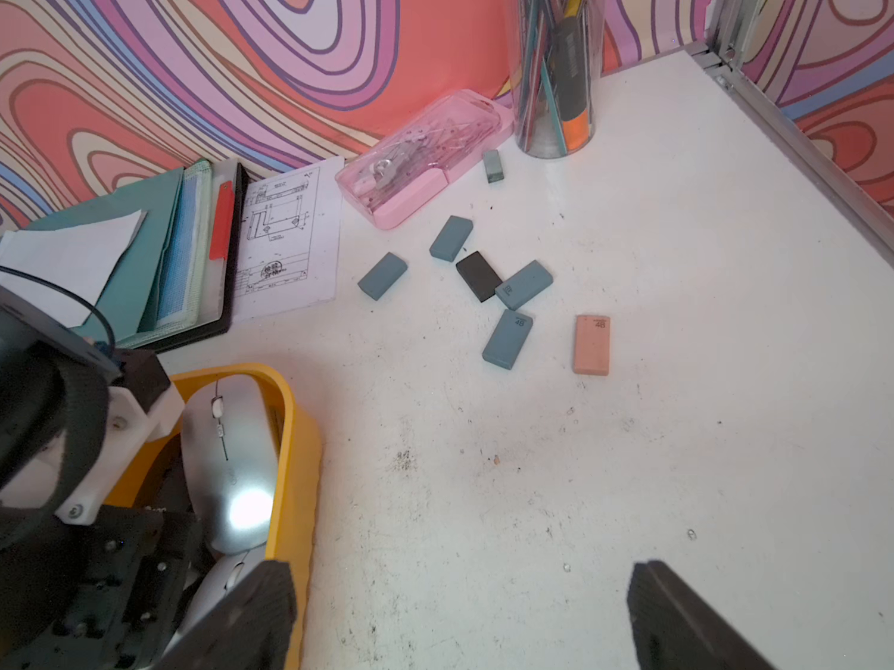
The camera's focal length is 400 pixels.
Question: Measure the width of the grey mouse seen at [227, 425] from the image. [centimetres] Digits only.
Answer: 6.6

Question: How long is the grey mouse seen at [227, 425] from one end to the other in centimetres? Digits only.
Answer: 11.4

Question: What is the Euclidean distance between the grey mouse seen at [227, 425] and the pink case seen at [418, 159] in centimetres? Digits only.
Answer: 32.3

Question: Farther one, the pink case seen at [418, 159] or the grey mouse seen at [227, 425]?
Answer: pink case

